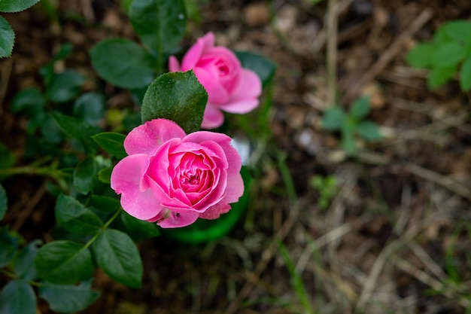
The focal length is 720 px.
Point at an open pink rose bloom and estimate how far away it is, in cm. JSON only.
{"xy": [177, 175], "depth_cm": 37.0}
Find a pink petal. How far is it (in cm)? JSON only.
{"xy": [132, 188], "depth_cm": 38.7}
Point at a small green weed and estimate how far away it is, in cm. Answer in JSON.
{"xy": [351, 123], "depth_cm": 68.9}
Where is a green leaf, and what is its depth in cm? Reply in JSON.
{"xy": [176, 100], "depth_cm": 39.1}
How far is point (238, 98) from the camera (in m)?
0.46
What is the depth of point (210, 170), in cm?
37.5
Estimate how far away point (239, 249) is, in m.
0.68
